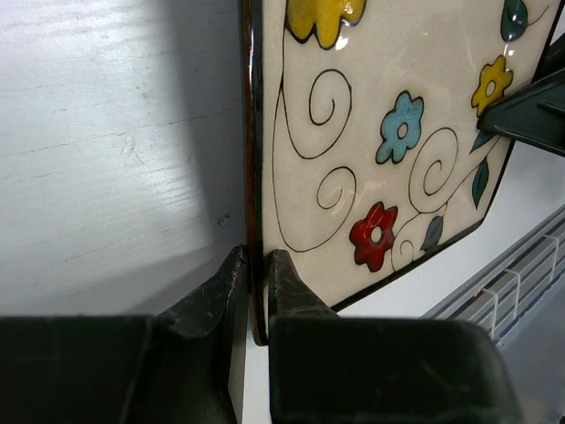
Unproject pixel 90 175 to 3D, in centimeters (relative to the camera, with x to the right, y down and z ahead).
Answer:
(-6.4, -1.2, 11.7)

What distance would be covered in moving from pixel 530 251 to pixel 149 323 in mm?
456

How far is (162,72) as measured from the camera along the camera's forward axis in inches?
4.84

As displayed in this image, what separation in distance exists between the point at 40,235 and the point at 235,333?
0.08 m

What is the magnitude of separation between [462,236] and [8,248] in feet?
0.87

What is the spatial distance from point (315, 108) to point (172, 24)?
0.194ft

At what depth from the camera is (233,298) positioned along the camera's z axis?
0.09 metres

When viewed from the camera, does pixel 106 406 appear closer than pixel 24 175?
Yes

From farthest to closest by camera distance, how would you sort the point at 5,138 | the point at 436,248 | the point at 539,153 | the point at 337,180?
the point at 539,153
the point at 436,248
the point at 337,180
the point at 5,138

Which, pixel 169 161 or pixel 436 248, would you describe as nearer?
pixel 169 161

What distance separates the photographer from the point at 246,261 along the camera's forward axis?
132 mm

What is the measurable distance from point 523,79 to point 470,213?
9.2cm

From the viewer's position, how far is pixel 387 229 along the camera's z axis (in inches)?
7.84

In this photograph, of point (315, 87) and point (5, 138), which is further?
point (315, 87)

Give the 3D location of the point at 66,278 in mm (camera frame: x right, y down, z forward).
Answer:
(-74, 23, 119)

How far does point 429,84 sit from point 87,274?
0.579 ft

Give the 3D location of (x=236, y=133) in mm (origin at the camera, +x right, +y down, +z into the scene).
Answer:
(-19, -32, 145)

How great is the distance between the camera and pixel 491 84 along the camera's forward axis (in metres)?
0.21

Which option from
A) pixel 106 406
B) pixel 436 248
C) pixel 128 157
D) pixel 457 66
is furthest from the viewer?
pixel 436 248

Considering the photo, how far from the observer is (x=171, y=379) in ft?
0.15

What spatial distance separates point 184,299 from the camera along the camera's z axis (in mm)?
90

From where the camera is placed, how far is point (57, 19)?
0.336ft

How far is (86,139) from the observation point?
0.372 ft
